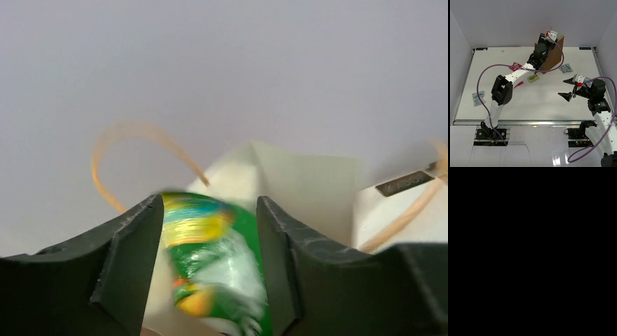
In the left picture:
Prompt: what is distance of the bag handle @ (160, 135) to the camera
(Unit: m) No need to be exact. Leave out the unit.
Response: 0.40

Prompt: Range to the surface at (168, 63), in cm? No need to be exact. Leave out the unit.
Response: 34

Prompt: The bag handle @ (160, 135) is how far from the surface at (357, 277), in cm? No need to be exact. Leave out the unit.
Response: 37

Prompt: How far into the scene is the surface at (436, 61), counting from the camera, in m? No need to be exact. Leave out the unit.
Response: 0.44

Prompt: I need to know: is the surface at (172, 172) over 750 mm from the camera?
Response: nope

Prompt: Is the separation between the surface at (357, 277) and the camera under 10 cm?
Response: yep

